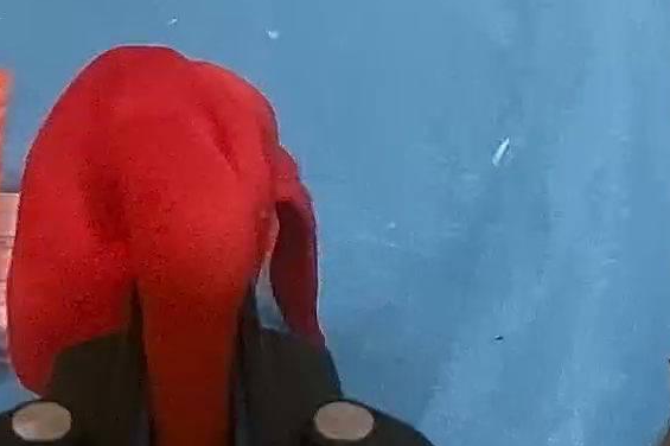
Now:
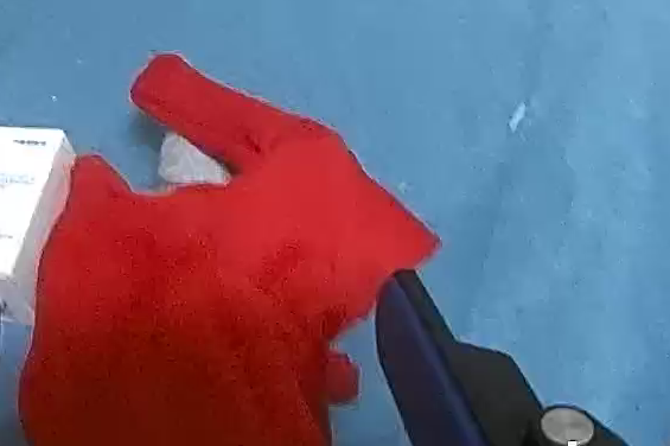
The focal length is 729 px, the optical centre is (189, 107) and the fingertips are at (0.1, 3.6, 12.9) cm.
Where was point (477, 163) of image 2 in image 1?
[460, 197]
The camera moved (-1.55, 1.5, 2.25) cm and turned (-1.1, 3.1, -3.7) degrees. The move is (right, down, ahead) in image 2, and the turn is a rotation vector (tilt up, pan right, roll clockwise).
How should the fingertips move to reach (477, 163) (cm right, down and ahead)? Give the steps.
In image 1: (460, 197)
Lens distortion: noticeable, but triangulation still works here
With the camera's turn undone = (460, 197) rotated by (1.1, -3.1, 3.7) degrees = (410, 197)
Parallax in x = 410 - 477 = -67 px
Pixels from centre = 410 - 189 = 221 px
Depth = (focal length * move right - pixels from centre * move ahead) / parallax = (729 * (-1.55) - 221 * 2.25) / (-67) = (-1129.95 - 497.25) / (-67) = -1627.2 / (-67) = 24.3 cm
Right of the camera ~ 10.2 cm
Down from the camera ~ 2.0 cm
Offset = (right, down, depth) - fingertips = (10.2, 2.0, 24.3) - (0.1, 3.6, 12.9) = (10.1, -1.6, 11.4) cm
Between the fingers? no
